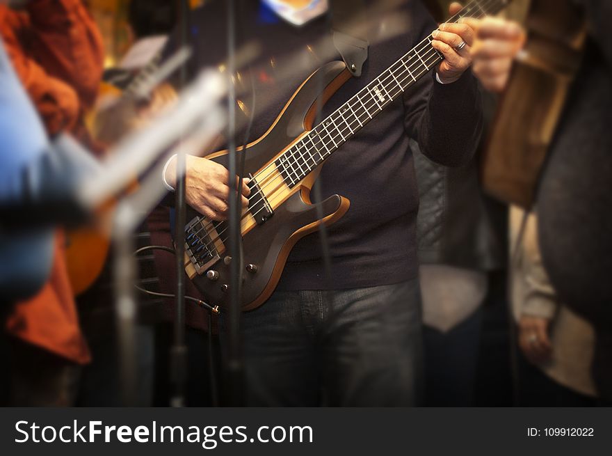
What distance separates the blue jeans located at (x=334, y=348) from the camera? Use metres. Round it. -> 2.3
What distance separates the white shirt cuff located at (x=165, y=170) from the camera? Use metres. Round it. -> 2.3
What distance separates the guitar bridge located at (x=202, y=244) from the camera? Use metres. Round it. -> 2.3
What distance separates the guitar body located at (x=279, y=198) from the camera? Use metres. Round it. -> 2.3
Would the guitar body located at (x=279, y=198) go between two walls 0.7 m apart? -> Yes
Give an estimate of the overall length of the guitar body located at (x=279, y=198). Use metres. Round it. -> 0.6
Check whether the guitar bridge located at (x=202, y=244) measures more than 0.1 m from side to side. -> No
